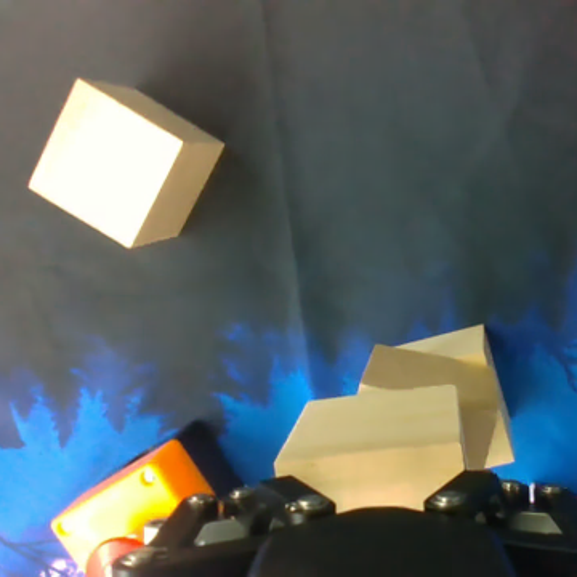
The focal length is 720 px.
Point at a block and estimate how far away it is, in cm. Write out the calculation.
Pixel: (129, 159)
Endpoints: (54, 128), (194, 202)
Size in pixels = √((194 - 54)² + (202 - 128)²) = 158 px
Actual size ≈ 7.8 cm
Depth = focal length × actual size / size in pixels = 720 × 7.8 / 158 = 35.5 cm
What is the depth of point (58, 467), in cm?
45.4
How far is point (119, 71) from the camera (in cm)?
40.5
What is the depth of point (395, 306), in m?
0.41
